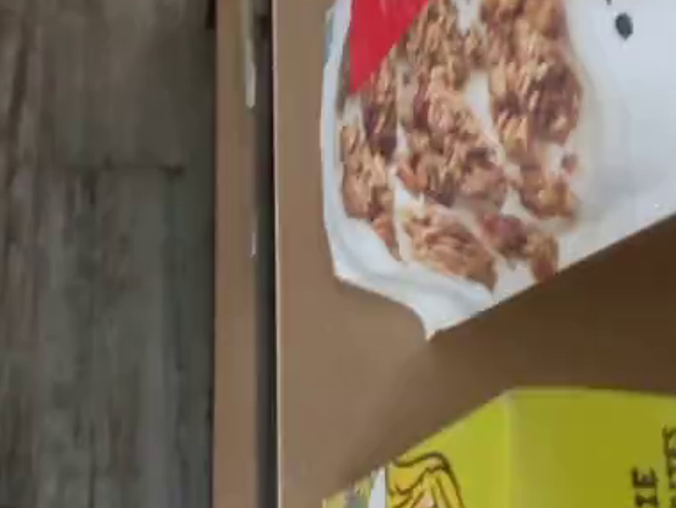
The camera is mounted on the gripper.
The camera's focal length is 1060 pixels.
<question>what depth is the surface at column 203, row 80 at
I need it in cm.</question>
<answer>The depth is 116.5 cm.</answer>
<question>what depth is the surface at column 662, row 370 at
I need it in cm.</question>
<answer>The depth is 33.4 cm.</answer>
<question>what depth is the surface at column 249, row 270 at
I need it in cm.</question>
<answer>The depth is 102.0 cm.</answer>
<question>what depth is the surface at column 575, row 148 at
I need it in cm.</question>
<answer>The depth is 21.7 cm.</answer>
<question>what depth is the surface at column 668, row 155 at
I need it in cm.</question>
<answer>The depth is 19.7 cm.</answer>
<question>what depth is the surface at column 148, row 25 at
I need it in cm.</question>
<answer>The depth is 118.0 cm.</answer>
